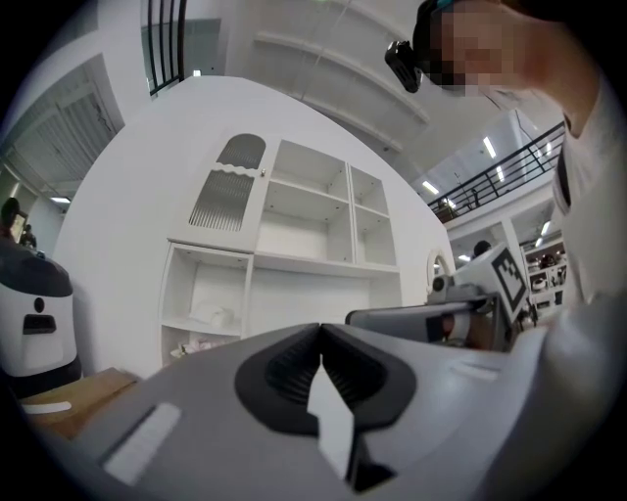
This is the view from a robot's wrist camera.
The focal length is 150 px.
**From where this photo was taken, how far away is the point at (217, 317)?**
Roughly 0.40 metres.

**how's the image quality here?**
it's bright enough but a bit soft, with strong fisheye distortion and dark corners.

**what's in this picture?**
a fisheye view from a gripper shows a white cabinet with open shelves against a white wall, with a person wearing head-mounted gear on the right and a black and white machine on the left.

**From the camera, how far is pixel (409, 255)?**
About 1.17 metres.

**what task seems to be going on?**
it's not clear from this one frame, but someone seems to be using hand-held grippers near a white cabinet.

